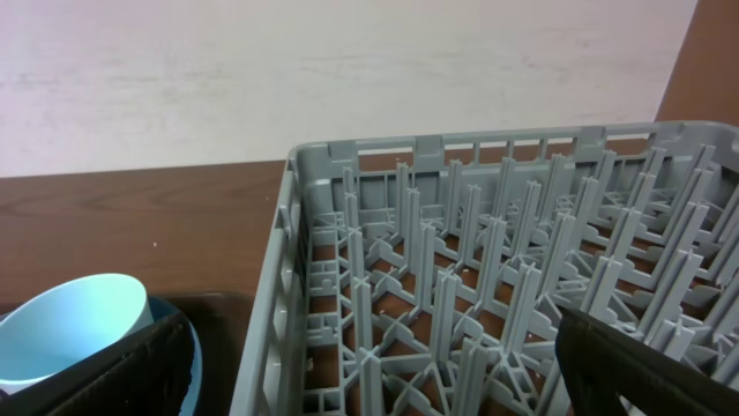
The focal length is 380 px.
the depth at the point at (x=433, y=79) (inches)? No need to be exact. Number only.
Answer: 22
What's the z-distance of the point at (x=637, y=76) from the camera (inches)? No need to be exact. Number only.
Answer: 22
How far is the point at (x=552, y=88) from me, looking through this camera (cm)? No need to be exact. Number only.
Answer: 57
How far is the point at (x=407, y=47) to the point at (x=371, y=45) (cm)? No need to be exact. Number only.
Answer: 5
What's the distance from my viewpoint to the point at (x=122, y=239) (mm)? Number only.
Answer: 433
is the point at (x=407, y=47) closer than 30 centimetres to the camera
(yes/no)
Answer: No.
